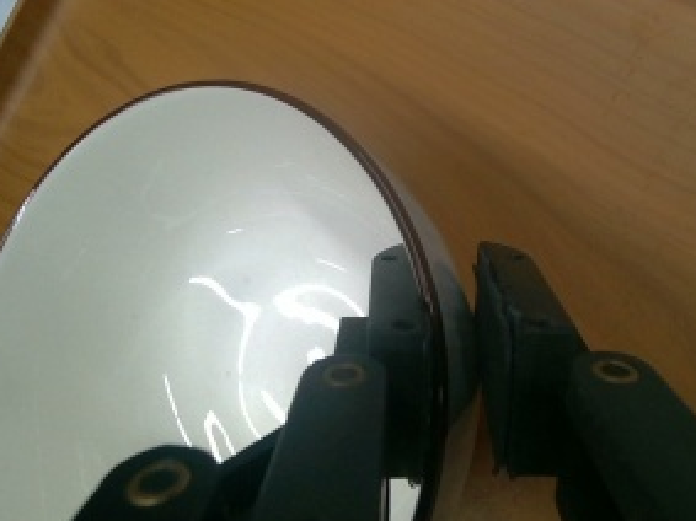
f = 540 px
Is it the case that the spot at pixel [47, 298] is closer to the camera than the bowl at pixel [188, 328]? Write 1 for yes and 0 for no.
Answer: 1
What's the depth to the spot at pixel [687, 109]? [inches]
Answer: 5 in
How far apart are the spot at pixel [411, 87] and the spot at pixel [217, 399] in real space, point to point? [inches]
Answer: 4 in
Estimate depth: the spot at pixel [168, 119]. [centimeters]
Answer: 10 cm
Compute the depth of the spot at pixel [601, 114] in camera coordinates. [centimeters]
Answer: 13 cm
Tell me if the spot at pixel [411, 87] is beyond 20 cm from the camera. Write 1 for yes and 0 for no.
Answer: 0
